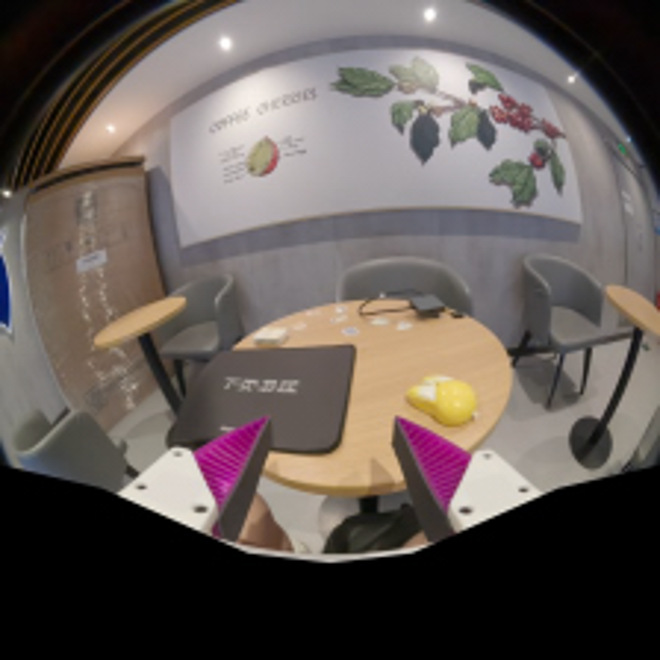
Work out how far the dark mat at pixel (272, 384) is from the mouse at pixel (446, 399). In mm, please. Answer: distance from the dark mat at pixel (272, 384) to the mouse at pixel (446, 399) is roughly 259 mm
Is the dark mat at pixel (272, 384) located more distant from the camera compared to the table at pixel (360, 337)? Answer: no
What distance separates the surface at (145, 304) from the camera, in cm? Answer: The distance between the lens and the surface at (145, 304) is 161.0 cm.
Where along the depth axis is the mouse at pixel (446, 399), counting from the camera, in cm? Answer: The distance between the lens and the mouse at pixel (446, 399) is 27.8 cm.
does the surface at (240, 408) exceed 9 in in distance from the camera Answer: yes
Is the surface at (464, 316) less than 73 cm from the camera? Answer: yes
